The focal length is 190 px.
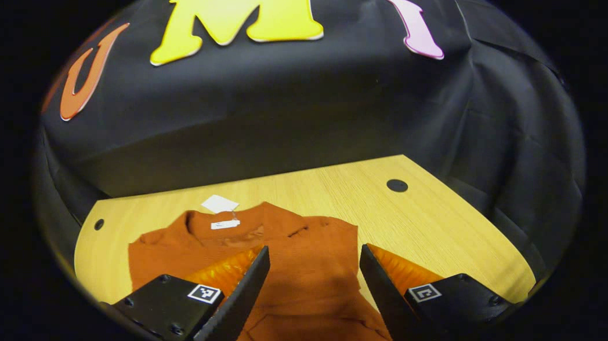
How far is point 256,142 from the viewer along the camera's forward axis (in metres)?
0.402

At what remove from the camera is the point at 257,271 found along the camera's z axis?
0.108m

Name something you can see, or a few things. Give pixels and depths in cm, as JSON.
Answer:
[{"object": "wooden table", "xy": [447, 223], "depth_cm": 27.8}, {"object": "rust-orange ribbed garment", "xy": [302, 279], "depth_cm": 21.1}]

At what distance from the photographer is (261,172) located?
1.482 ft

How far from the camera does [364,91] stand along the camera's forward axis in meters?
0.381

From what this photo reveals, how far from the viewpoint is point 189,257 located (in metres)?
0.246

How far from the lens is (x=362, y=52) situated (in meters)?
0.314

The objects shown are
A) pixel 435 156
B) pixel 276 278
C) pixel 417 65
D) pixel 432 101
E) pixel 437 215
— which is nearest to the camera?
pixel 276 278

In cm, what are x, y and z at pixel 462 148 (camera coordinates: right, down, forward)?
(66.3, -11.3, 56.6)

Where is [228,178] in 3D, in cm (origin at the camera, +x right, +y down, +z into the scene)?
(-18.8, 2.0, 43.8)

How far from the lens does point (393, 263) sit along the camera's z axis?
3.91 inches

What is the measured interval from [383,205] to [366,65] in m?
0.354

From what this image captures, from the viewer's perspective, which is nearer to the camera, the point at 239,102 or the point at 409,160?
the point at 239,102

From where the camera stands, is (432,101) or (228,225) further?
(432,101)

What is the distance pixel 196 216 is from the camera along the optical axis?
333mm

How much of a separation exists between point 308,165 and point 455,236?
38.8 centimetres

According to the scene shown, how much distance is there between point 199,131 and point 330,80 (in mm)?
304

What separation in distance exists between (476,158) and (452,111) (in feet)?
0.934
